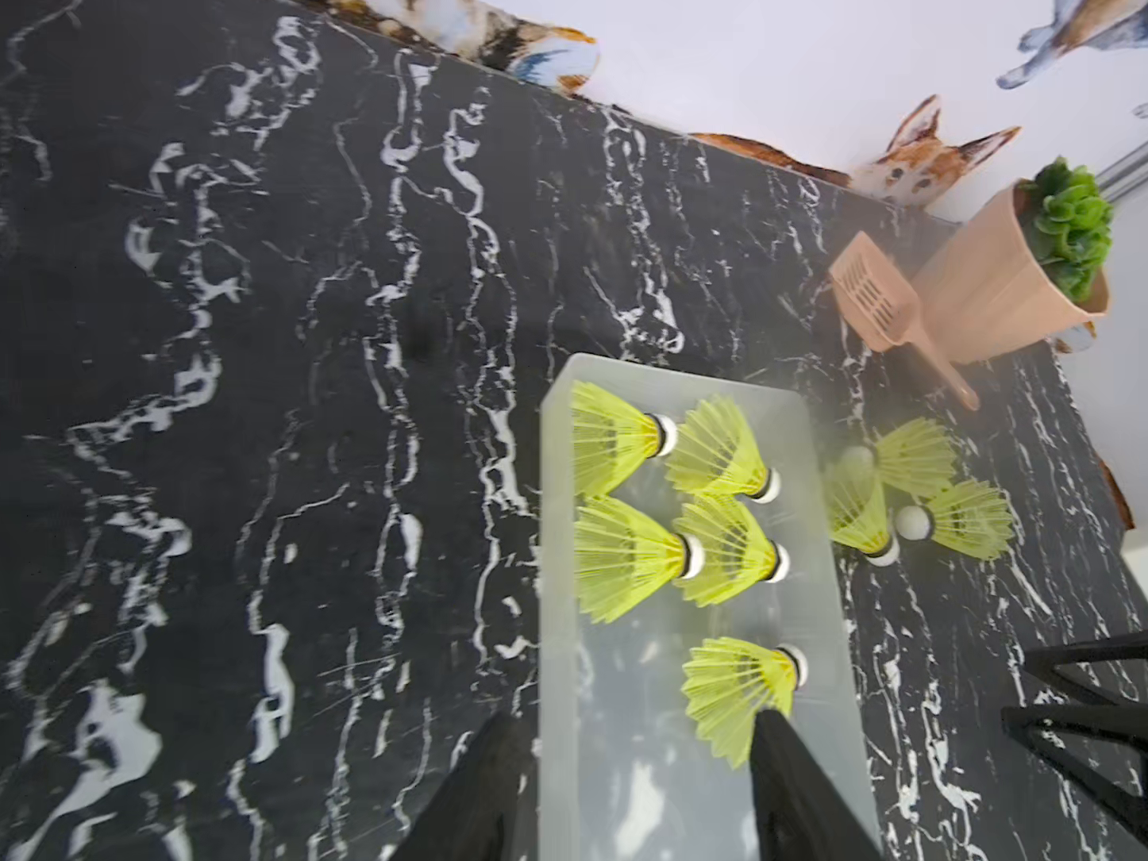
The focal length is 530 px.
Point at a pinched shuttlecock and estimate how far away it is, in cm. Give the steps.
Position in the image: (744, 678)
Edges: (697, 727), (771, 650)
Apparent span = √((771 − 697)² + (727 − 650)²) = 107 px
True span ≈ 5.9 cm
Distance from the camera = focal length × true span ÷ apparent span = 530 × 5.9 ÷ 107 = 29.2 cm
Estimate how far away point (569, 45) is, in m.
0.436
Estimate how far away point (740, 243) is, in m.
0.475
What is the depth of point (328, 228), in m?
0.315
